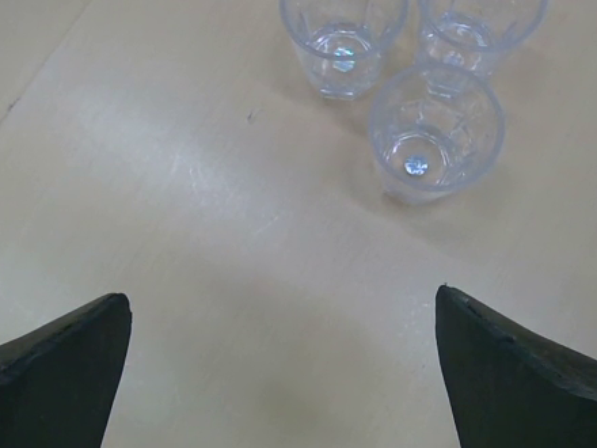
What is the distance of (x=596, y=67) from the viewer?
0.33 m

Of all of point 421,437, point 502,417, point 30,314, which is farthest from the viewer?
point 30,314

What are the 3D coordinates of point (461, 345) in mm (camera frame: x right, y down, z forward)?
(38, 28, 124)

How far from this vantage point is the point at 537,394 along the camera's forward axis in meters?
0.09

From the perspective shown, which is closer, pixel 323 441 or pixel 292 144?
pixel 323 441

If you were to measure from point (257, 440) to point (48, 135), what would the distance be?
0.748 feet

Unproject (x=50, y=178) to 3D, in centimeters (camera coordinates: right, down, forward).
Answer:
(-15.5, -2.8, 33.5)

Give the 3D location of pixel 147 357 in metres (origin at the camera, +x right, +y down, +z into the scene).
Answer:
(-0.088, 0.078, 0.312)

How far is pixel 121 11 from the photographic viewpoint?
0.35 m

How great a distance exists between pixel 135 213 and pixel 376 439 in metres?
0.19

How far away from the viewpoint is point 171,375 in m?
0.31

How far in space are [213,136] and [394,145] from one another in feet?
0.36

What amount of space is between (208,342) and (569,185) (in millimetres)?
231

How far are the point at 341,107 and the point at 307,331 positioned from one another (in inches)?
5.40

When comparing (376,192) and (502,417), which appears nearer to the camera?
(502,417)

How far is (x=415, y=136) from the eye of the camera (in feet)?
1.05

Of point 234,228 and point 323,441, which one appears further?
point 234,228

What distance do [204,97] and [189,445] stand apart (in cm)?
20.9

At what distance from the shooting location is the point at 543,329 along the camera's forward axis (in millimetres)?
301

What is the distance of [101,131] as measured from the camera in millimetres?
339

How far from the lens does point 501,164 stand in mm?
319

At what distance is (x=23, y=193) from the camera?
335mm

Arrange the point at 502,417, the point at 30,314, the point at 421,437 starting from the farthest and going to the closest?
the point at 30,314, the point at 421,437, the point at 502,417
